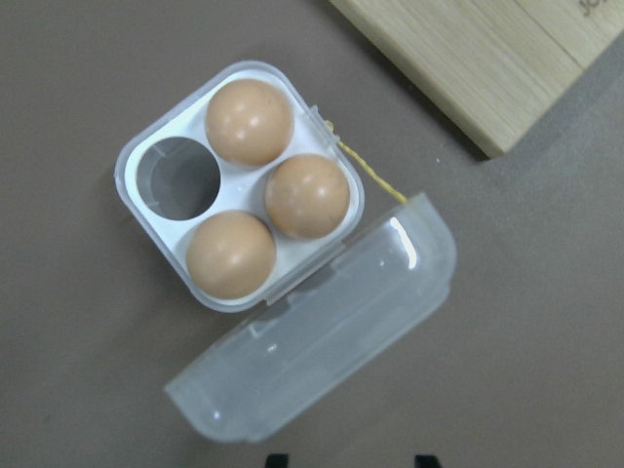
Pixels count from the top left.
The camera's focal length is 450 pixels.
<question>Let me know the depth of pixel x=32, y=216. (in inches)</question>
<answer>Approximately 10.1 in.</answer>
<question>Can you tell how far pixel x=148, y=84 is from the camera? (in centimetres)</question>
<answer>Approximately 25.7 cm.</answer>
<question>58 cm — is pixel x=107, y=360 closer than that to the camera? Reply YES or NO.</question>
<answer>YES.</answer>
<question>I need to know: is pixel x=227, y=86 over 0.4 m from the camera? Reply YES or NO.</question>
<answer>NO.</answer>
